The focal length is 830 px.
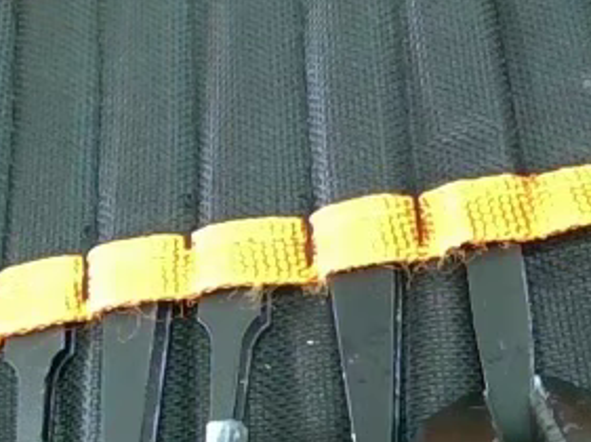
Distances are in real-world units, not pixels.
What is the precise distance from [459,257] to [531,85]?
2.9 cm

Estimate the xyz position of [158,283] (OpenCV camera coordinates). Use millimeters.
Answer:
(-18, 9, 117)

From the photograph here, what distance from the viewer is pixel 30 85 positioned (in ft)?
0.47

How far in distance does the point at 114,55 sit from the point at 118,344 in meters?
0.05

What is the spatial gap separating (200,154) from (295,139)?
0.01 meters

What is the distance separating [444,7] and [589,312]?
53 mm

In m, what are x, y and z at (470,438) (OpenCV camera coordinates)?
(0.017, 0.021, 0.078)

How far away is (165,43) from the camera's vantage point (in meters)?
0.14

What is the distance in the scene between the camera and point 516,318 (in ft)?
0.34

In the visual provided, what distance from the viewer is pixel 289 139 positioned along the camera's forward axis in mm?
125

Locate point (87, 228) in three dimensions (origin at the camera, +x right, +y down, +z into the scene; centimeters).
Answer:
(-2.9, 0.1, 12.6)

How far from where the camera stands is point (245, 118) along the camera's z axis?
128 millimetres

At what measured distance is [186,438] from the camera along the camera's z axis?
10.9 centimetres

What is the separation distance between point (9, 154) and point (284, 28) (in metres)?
0.05

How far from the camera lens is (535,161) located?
4.41 inches

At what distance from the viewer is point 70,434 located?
0.373ft

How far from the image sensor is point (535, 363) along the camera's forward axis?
10.1 centimetres

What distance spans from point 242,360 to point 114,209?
31 mm
